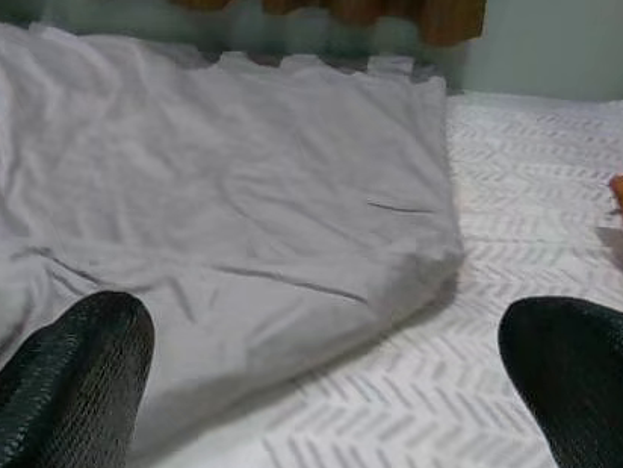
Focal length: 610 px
Query: Depth of the surface at (38, 450) from the viewer?
[1] 12.5 cm
[2] 8.6 cm
[3] 5.9 cm
Result: [3] 5.9 cm
Query: How long would a straight line from the surface at (38, 450) to the surface at (71, 100) be?
[1] 93.4 cm
[2] 185.0 cm
[3] 47.1 cm
[4] 366.4 cm
Result: [1] 93.4 cm
Query: which one is more distant the surface at (147, 85) or the surface at (520, 330)
[1] the surface at (147, 85)
[2] the surface at (520, 330)
Result: [1] the surface at (147, 85)
Query: I need to know which is nearer the camera, the surface at (71, 100) or the surface at (592, 464).
[1] the surface at (592, 464)
[2] the surface at (71, 100)
Result: [1] the surface at (592, 464)
Query: Based on this photo, what's the distance between the surface at (147, 85) and the surface at (561, 155)?
[1] 45.1 cm
[2] 64.2 cm
Result: [2] 64.2 cm
